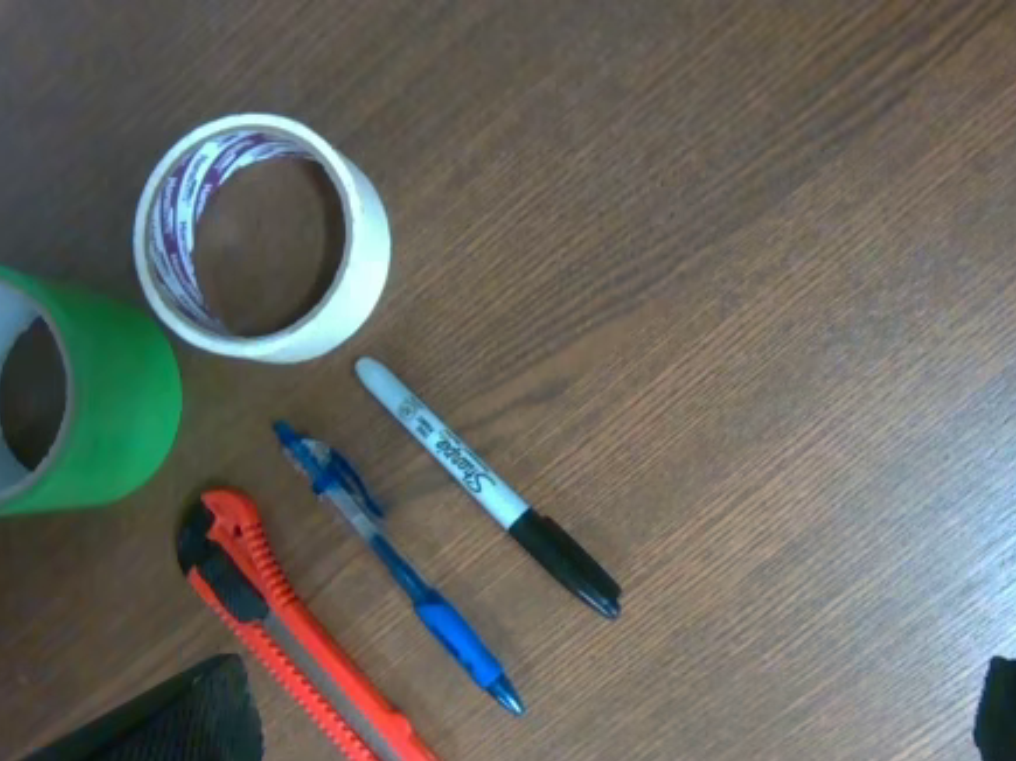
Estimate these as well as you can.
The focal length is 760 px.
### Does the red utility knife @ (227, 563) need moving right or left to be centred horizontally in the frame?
right

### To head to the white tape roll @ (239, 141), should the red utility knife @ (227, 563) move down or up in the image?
up

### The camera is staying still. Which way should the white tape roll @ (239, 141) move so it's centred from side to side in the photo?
right

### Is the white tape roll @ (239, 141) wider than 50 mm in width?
yes

